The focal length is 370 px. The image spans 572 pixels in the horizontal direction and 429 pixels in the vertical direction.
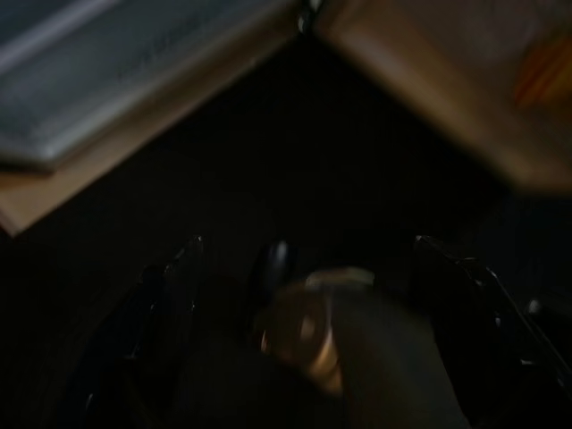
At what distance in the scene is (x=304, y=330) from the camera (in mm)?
272

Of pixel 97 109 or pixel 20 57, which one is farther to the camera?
pixel 97 109

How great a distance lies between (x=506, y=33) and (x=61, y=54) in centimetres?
50.3

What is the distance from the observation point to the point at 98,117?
0.470m

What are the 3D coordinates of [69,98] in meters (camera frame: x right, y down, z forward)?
(-0.267, -0.139, 0.439)

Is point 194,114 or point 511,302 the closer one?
point 511,302

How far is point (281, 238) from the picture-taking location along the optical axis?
63.1 centimetres

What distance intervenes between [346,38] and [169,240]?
42.8 centimetres

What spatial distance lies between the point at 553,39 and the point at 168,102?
1.677ft

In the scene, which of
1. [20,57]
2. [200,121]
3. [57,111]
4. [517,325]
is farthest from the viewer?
[200,121]

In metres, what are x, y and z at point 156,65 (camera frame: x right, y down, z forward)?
(-0.169, -0.188, 0.463)

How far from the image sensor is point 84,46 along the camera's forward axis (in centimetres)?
35.9

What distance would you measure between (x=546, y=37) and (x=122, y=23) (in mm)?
473

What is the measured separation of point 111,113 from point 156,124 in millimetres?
101

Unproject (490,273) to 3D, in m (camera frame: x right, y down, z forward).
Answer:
(0.045, 0.014, 0.082)

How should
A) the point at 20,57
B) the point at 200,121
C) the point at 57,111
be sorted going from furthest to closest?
the point at 200,121, the point at 57,111, the point at 20,57

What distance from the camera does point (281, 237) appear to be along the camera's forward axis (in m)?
0.631

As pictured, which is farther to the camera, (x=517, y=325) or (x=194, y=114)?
(x=194, y=114)

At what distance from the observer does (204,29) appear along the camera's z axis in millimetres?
465

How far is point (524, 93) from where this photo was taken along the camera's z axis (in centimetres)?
48.1

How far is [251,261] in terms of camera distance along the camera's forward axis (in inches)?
24.31

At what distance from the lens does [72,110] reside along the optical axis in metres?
0.453

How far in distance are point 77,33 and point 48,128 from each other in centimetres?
16.9
